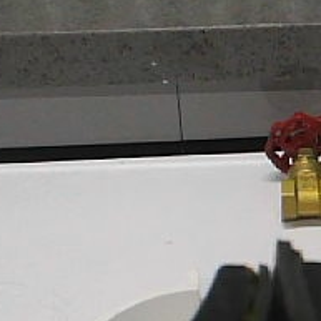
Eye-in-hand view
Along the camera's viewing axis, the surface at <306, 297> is 10.9 cm out.
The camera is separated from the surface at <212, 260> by 47.4 cm.
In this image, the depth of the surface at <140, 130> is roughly 59.8 cm.
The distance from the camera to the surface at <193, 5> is 59.2 cm.
